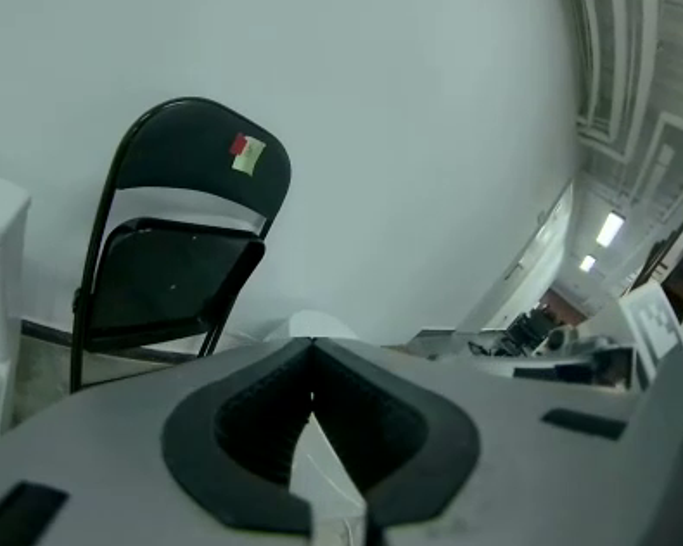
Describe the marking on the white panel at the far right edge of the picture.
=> It has a blocky, pixel-like pattern of grey squares on a white background.
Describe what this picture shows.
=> A low wide-angle view shows dark gripper jaws over a grey surface, with a black folding chair against a pale wall and a cluttered room with ceiling pipes and lights on the right.
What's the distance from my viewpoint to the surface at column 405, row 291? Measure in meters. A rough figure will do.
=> ~1.52 m
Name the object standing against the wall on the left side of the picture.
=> It is a black folding chair.
